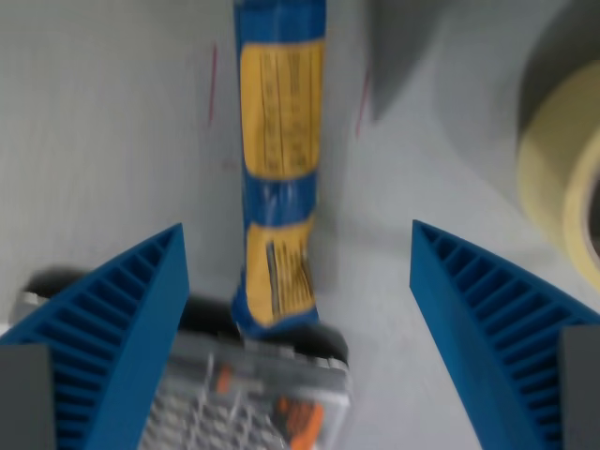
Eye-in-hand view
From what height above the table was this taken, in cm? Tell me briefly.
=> The camera is at 24.9 centimetres.
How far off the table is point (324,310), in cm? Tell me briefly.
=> It's 0.0 centimetres up.
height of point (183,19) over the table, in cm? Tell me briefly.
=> Its height is 0.0 centimetres.
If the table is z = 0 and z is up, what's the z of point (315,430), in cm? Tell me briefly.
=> It's 2.6 centimetres up.
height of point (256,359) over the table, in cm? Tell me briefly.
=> It's 1.7 centimetres up.
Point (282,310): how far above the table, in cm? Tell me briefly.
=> Its height is 2.9 centimetres.
